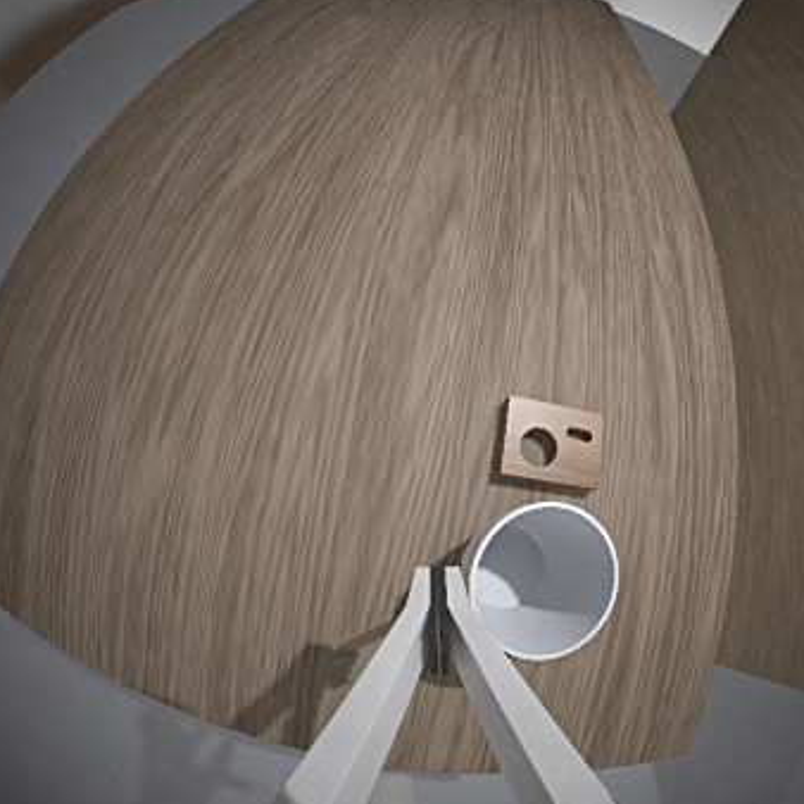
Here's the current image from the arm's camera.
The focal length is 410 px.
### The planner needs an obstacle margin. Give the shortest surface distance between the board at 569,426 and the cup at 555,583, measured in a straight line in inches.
Approximately 1 in.

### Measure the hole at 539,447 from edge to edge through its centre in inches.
Approximately 1 in.

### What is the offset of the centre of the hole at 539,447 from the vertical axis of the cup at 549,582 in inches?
Approximately 3 in.

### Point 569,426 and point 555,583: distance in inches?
Approximately 4 in.

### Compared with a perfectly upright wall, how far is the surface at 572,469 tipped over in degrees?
Approximately 89 deg.

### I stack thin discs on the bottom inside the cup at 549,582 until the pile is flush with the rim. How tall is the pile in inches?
Approximately 3 in.

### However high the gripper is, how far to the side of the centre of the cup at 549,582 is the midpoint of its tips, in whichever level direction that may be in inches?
Approximately 2 in.

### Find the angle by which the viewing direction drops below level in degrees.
Approximately 73 deg.

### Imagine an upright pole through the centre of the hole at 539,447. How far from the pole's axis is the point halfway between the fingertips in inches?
Approximately 4 in.

